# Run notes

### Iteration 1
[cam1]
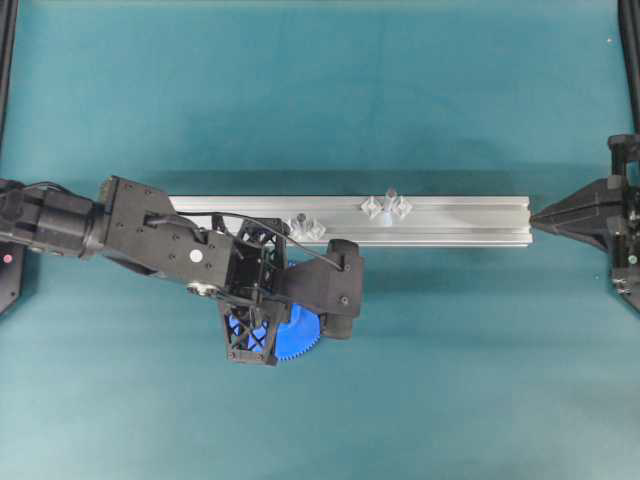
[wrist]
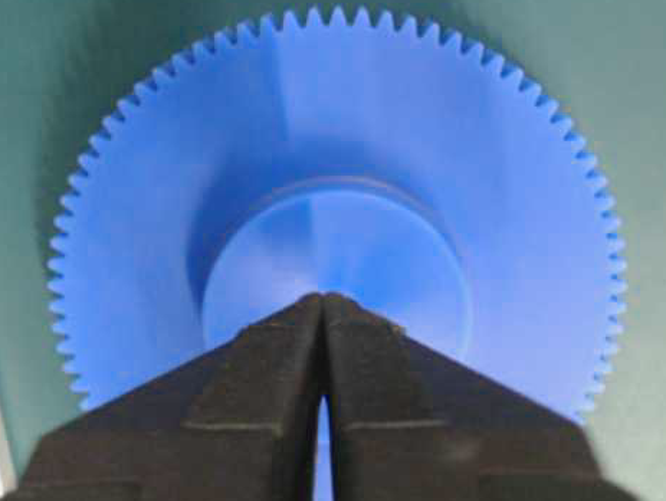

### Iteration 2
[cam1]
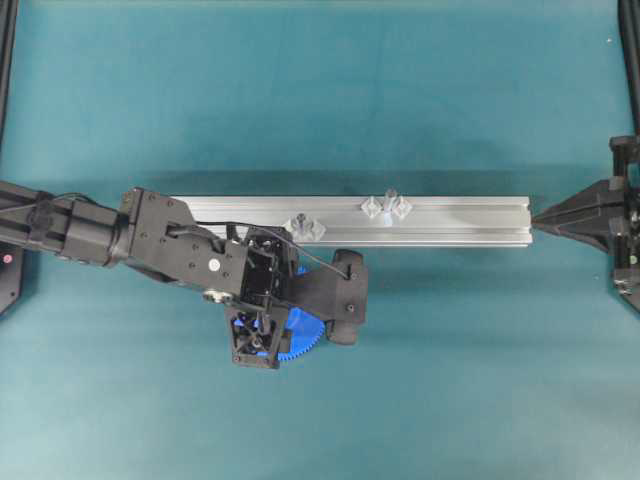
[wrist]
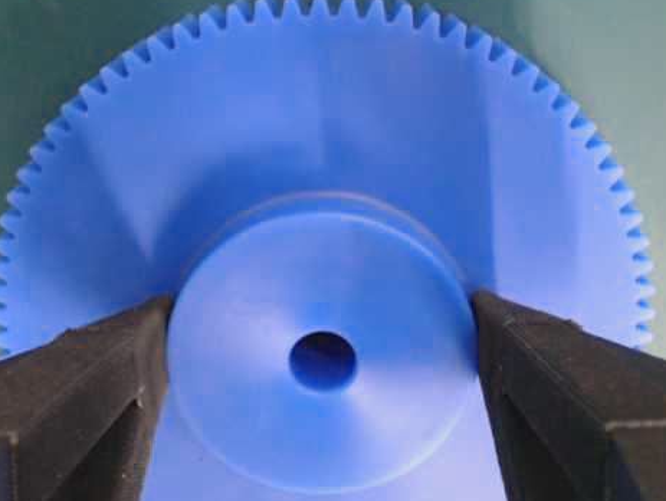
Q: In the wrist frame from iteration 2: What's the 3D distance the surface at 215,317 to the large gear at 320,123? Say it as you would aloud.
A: thirty-eight millimetres
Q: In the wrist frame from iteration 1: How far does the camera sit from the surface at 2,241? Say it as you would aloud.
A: two hundred ten millimetres
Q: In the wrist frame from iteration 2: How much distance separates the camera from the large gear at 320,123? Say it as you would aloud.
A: one hundred fifty-nine millimetres
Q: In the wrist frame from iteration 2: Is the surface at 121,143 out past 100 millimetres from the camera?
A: yep
